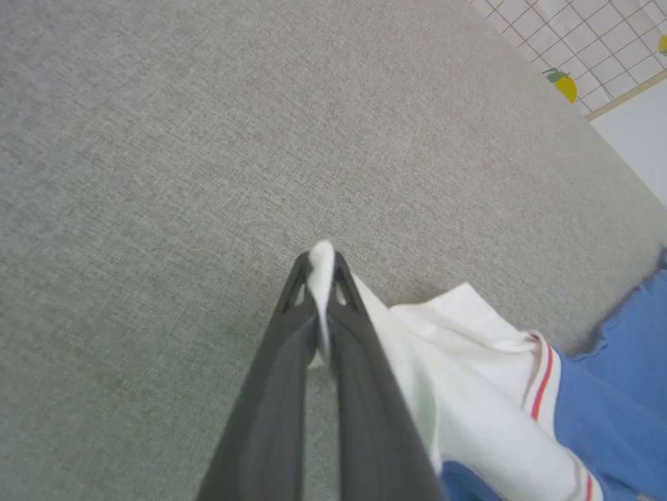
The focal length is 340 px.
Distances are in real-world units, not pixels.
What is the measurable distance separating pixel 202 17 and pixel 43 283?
0.434 feet

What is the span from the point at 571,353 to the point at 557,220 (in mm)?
89

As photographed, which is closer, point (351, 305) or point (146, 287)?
point (351, 305)

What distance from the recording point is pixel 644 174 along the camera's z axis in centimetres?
107.5

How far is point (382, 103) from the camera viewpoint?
0.187 meters

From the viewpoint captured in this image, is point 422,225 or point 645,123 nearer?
point 422,225

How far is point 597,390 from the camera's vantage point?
0.195 meters

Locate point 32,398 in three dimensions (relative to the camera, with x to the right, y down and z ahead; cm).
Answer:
(-8.9, 4.4, 9.2)

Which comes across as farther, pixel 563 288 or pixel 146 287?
pixel 563 288

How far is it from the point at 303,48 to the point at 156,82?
8.0cm

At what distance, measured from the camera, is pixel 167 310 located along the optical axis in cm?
11.2

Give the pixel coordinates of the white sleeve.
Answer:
[463,347]

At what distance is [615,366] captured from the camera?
21.9cm

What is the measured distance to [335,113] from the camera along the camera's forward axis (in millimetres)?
168

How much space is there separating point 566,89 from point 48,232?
3.365 ft

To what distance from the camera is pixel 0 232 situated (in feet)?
0.310

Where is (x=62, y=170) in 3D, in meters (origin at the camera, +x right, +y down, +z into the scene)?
(-0.092, -0.027, 0.106)

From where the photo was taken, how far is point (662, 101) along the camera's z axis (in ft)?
2.978
